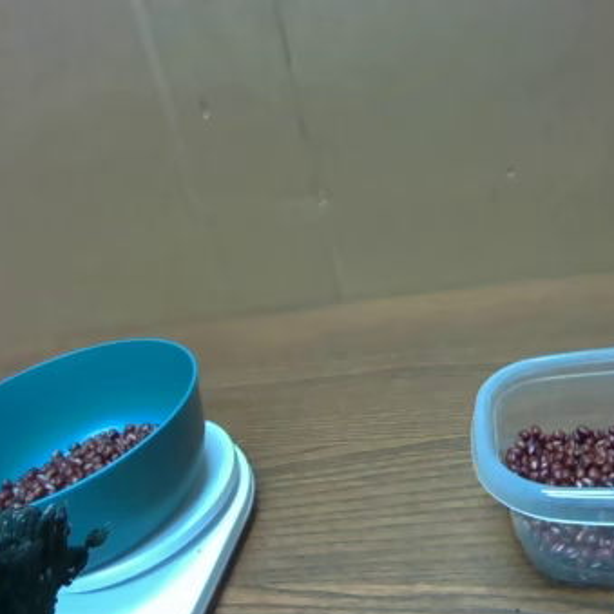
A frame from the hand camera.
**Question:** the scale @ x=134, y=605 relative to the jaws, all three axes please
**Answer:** left: 0.116 m, down: 0.187 m and forward: 0.141 m

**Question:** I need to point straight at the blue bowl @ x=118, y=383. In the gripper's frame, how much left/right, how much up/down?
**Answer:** left: 0.168 m and down: 0.136 m

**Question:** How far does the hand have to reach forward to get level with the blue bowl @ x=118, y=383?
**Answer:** roughly 0.281 m

